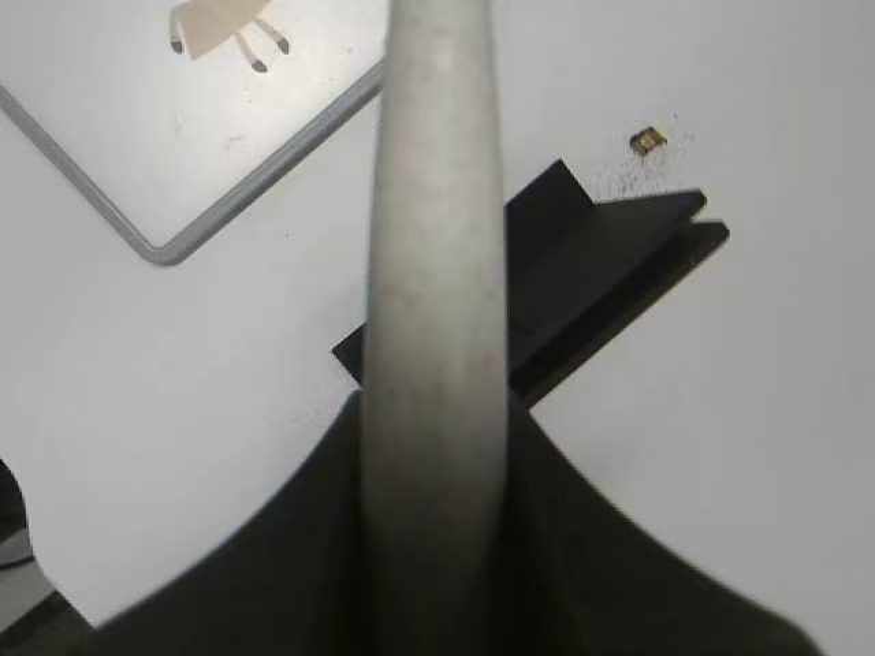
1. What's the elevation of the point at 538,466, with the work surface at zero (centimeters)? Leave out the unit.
26.6
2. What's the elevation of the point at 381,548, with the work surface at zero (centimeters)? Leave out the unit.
26.6
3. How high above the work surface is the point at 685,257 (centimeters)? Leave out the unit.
12.2
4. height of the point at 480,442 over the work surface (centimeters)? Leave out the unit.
26.7
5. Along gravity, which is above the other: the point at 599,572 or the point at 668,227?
point at 599,572
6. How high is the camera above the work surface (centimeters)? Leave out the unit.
35.2
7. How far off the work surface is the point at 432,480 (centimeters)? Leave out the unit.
26.9
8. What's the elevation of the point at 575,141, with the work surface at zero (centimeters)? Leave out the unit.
0.0
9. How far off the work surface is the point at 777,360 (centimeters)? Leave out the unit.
0.0
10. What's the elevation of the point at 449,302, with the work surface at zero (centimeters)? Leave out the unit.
26.6
